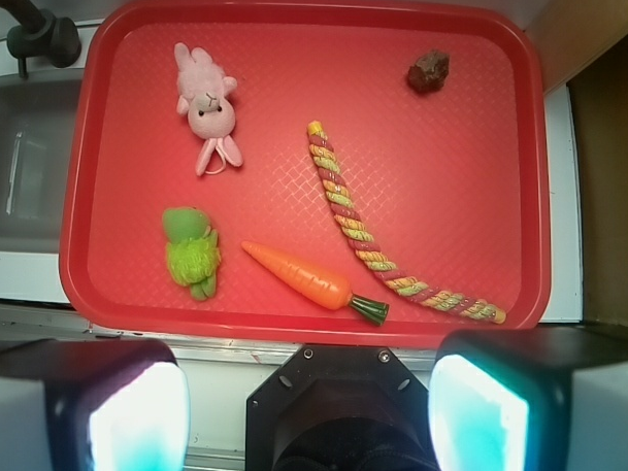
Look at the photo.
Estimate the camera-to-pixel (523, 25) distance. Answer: Somewhere near 316 millimetres.
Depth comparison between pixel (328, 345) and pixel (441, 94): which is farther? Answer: pixel (441, 94)
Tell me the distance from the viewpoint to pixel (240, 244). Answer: I'd estimate 290 millimetres.
